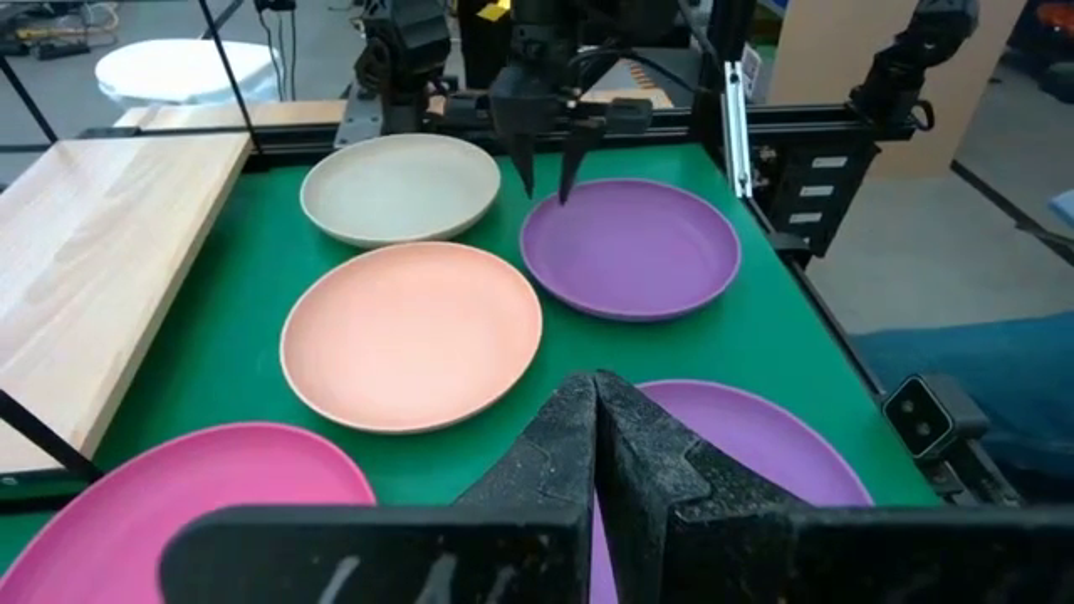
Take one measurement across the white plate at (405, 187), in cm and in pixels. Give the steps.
True size ≈ 19.2 cm
Edges: (303, 200), (499, 177)
Size in pixels = sqrt((499 - 303)^2 + (200 - 177)^2) = 197 px
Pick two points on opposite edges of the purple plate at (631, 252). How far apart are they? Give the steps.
True size ≈ 19.3 cm
Edges: (522, 250), (739, 250)
Size in pixels = 739 - 522 = 217 px
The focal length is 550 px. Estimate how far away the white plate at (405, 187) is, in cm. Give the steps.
Depth = focal length * true size / size in pixels = 550 * 19.2 / 197 = 53.6 cm
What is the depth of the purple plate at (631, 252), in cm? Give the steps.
Depth = focal length * true size / size in pixels = 550 * 19.3 / 217 = 48.9 cm
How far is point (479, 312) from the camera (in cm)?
44.8
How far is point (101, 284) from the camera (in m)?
0.41
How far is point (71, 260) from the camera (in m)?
0.43
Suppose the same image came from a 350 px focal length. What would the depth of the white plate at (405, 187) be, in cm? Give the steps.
Depth = focal length * true size / size in pixels = 350 * 19.2 / 197 = 34.1 cm
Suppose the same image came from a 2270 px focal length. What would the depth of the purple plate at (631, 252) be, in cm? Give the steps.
Depth = focal length * true size / size in pixels = 2270 * 19.3 / 217 = 201.9 cm
